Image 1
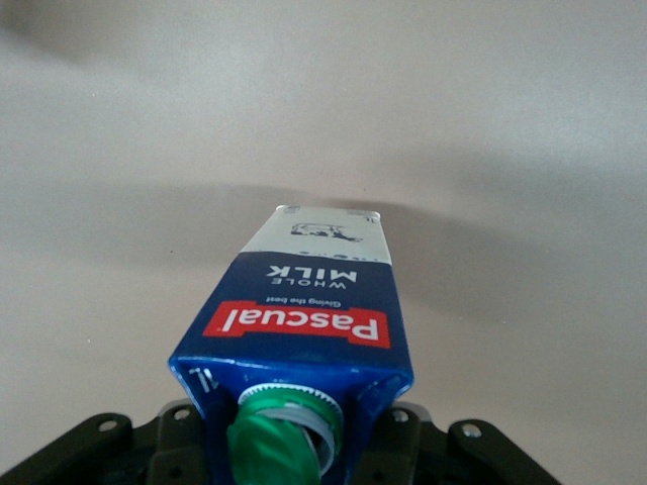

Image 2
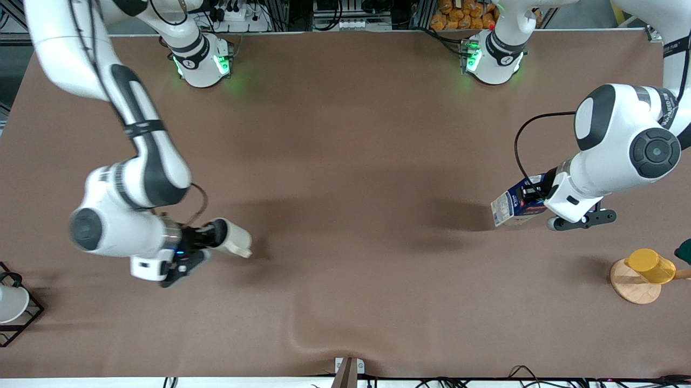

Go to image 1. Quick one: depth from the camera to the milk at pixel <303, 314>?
131 mm
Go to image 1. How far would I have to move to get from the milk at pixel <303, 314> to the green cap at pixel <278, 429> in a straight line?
37 mm
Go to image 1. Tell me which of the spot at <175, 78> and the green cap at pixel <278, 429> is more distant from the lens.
the spot at <175, 78>
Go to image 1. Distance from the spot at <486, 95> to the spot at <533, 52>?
49 mm
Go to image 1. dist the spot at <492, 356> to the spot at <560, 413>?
114 mm
